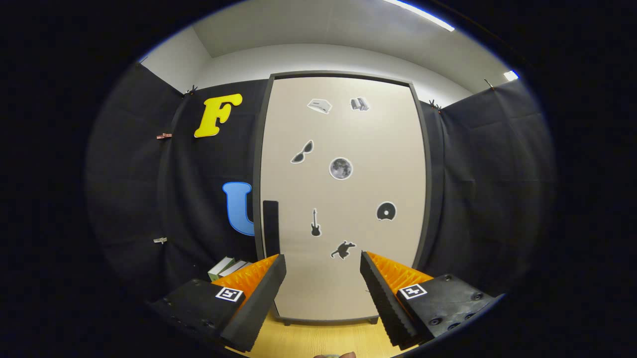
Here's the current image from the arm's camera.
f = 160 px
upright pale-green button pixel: Not found
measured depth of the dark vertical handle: 31.1 cm
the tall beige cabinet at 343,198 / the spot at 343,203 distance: 1.1 cm
